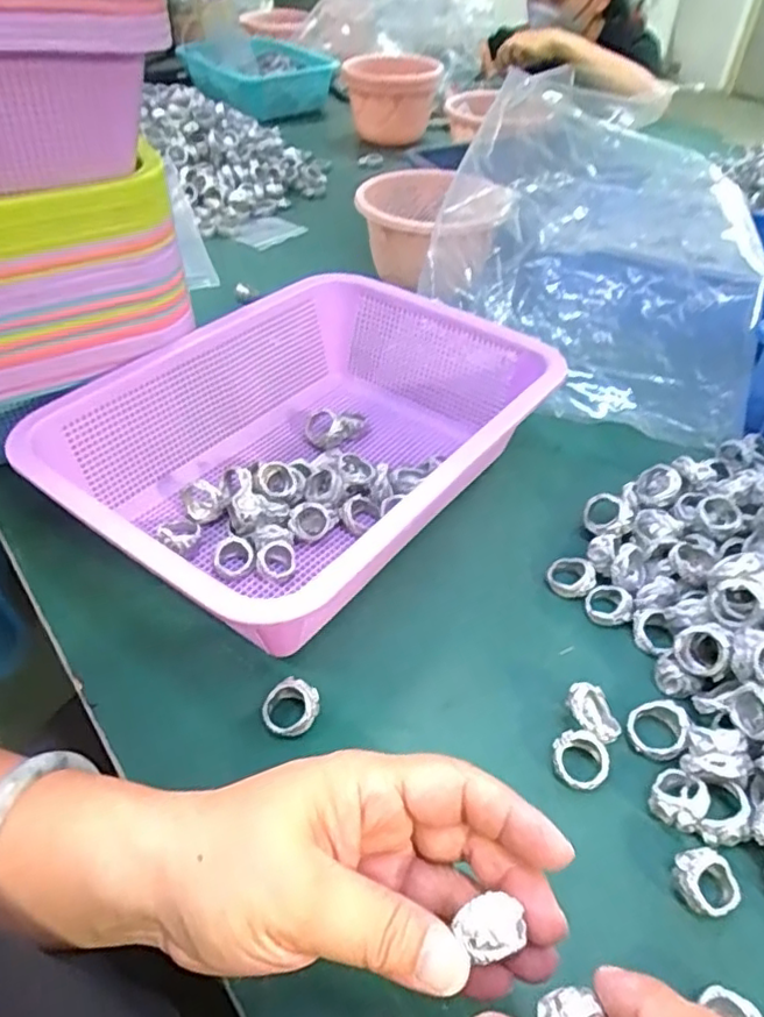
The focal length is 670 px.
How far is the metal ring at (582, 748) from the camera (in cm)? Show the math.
Opposite edges: (581, 729), (581, 791)
Actual span ≈ 3.0 cm
Span in pixels = 791 - 729 = 62 px
Distance from the camera = focal length · actual span / span in pixels = 670 · 3.0 / 62 = 32.4 cm
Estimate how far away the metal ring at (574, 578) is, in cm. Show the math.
Opposite edges: (545, 578), (596, 578)
Actual span ≈ 3.1 cm
Span in pixels = 596 - 545 = 51 px
Distance from the camera = focal length · actual span / span in pixels = 670 · 3.1 / 51 = 40.7 cm
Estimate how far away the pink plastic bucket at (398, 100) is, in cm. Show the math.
Opposite edges: (341, 73), (442, 73)
Actual span ≈ 15.5 cm
Span in pixels = 442 - 341 = 101 px
Distance from the camera = focal length · actual span / span in pixels = 670 · 15.5 / 101 = 102.8 cm
